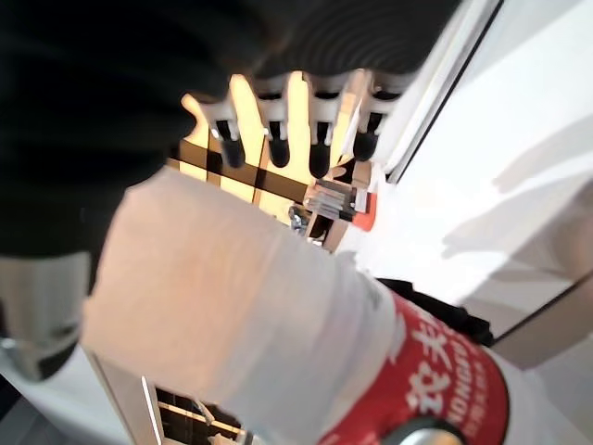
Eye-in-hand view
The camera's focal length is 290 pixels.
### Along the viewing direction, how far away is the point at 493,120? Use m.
0.272

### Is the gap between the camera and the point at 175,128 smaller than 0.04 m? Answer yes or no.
no

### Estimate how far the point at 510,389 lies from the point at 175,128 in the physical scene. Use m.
0.142

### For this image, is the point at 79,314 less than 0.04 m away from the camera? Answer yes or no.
no

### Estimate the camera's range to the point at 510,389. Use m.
0.108

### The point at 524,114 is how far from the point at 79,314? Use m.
0.319

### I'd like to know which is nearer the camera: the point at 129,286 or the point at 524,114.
point at 129,286

